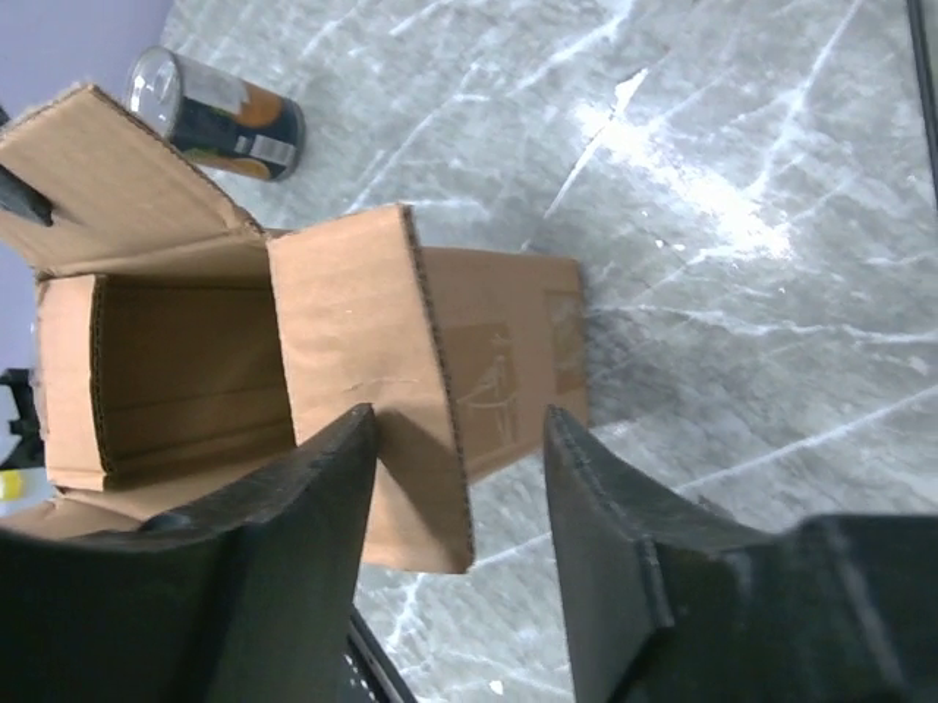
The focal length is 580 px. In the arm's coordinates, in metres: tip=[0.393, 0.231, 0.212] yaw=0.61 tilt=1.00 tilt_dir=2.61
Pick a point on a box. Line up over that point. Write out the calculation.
Box: pixel (207, 340)
Going straight down, the gripper lands at: (459, 419)
Gap right in the image ≈ -0.187 m
Gap up in the image ≈ 0.022 m
Image right, in the arm's axes = (cos(yaw), sin(yaw)) = (cos(0.61), sin(0.61)) = (0.820, 0.573)
Image up, in the arm's axes = (-sin(yaw), cos(yaw)) = (-0.573, 0.820)
Move = gap right × image right + gap up × image up = -0.187 × (0.820, 0.573) + 0.022 × (-0.573, 0.820) = (-0.166, -0.089) m
New position = tip + move = (0.393, 0.231) + (-0.166, -0.089) = (0.227, 0.142) m
Distance to move = √((-0.166)² + (-0.089)²) = 0.188 m
Already lined up (within 0.02 m)? 0.188 ≥ 0.02, so no
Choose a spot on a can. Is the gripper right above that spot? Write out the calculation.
Can: pixel (232, 125)
Going straight down, the gripper lands at: (459, 419)
Gap right in the image ≈ -0.303 m
Gap up in the image ≈ 0.184 m
Image right, in the arm's axes = (cos(yaw), sin(yaw)) = (cos(0.61), sin(0.61)) = (0.820, 0.573)
Image up, in the arm's axes = (-sin(yaw), cos(yaw)) = (-0.573, 0.820)
Move = gap right × image right + gap up × image up = -0.303 × (0.820, 0.573) + 0.184 × (-0.573, 0.820) = (-0.354, -0.023) m
New position = tip + move = (0.393, 0.231) + (-0.354, -0.023) = (0.039, 0.208) m
Distance to move = √((-0.354)² + (-0.023)²) = 0.355 m
Lined up (within 0.02 m)? 0.355 ≥ 0.02, so no
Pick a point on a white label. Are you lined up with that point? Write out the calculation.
White label: pixel (268, 150)
Going straight down, the gripper lands at: (459, 419)
Gap right in the image ≈ -0.308 m
Gap up in the image ≈ 0.177 m
Image right, in the arm's axes = (cos(yaw), sin(yaw)) = (cos(0.61), sin(0.61)) = (0.820, 0.573)
Image up, in the arm's axes = (-sin(yaw), cos(yaw)) = (-0.573, 0.820)
Move = gap right × image right + gap up × image up = -0.308 × (0.820, 0.573) + 0.177 × (-0.573, 0.820) = (-0.354, -0.031) m
New position = tip + move = (0.393, 0.231) + (-0.354, -0.031) = (0.039, 0.200) m
Distance to move = √((-0.354)² + (-0.031)²) = 0.355 m
Lined up (within 0.02 m)? 0.355 ≥ 0.02, so no
